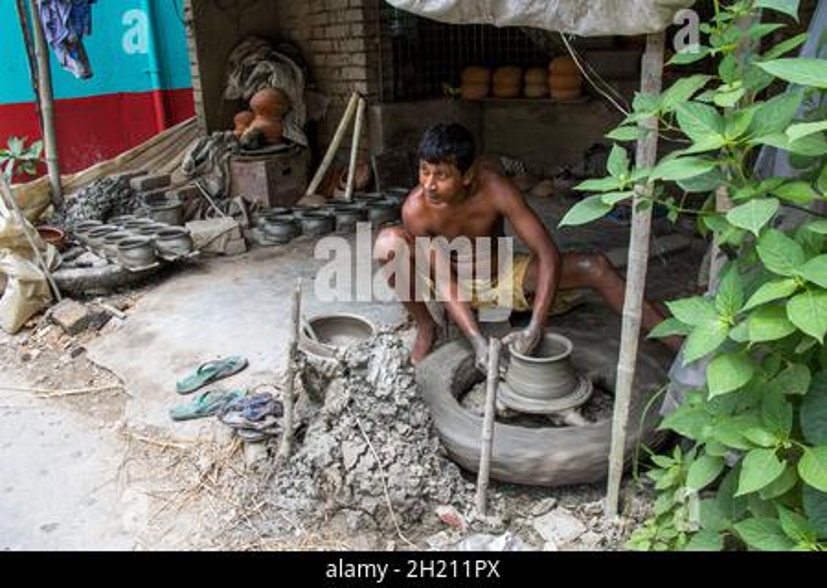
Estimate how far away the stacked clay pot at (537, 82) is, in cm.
720.3
